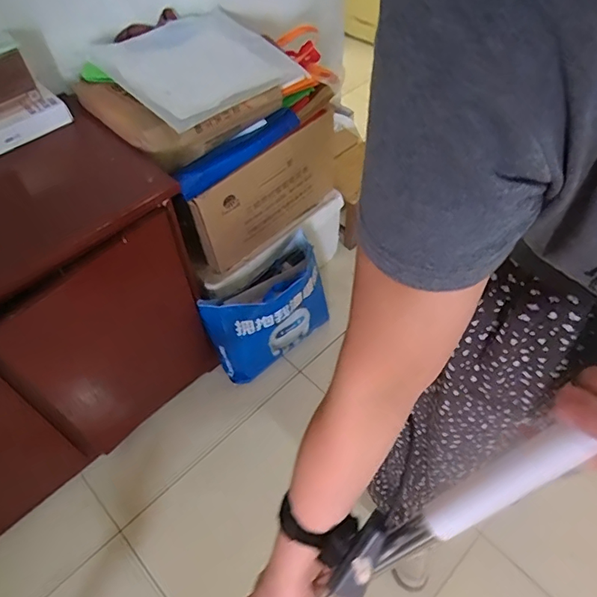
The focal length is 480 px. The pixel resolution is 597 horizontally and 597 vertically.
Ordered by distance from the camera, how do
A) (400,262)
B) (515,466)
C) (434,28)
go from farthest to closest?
(515,466), (400,262), (434,28)

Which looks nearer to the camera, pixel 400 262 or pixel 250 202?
pixel 400 262

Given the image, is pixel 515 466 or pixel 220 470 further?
pixel 220 470

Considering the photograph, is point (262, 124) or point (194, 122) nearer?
point (194, 122)

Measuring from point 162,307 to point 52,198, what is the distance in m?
0.373

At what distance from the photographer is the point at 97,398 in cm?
115.6

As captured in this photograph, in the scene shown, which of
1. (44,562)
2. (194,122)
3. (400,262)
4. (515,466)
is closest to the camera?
(400,262)

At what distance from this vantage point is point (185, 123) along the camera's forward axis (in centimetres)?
96.0

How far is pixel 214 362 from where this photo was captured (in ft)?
4.637

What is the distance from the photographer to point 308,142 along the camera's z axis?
1283 mm

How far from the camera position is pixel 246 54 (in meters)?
1.350

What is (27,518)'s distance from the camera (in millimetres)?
1173

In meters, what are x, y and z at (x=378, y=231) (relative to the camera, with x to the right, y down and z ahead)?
(0.041, -0.035, 0.251)

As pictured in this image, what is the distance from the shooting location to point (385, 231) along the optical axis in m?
0.243

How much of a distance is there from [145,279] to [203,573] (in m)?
0.788

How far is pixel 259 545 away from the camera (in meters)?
1.323

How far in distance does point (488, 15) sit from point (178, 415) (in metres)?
1.306

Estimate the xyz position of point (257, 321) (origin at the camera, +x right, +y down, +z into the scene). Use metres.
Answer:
(-0.102, 0.057, 1.206)

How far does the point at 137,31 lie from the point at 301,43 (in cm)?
46.5

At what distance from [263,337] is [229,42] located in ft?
2.625

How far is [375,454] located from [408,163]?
0.241m

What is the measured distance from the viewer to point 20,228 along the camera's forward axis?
1144 millimetres

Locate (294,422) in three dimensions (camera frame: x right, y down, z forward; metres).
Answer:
(-0.012, 0.364, 1.420)
